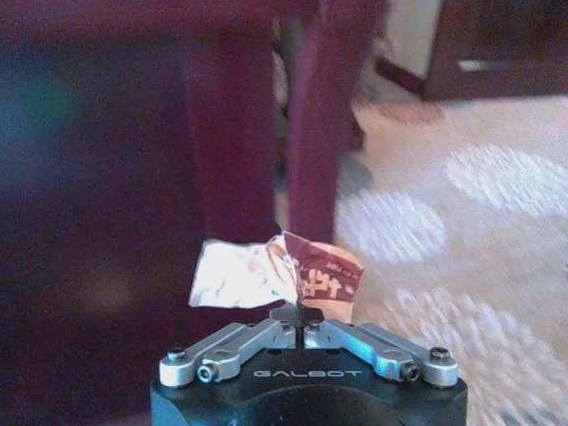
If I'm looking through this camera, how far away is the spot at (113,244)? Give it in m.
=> 0.922
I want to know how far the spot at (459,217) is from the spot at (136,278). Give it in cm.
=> 94.6
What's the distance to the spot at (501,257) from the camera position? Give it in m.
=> 1.070
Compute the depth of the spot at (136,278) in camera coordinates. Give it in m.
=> 0.918
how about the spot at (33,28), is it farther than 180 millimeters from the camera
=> yep
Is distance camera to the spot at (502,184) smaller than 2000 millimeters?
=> yep
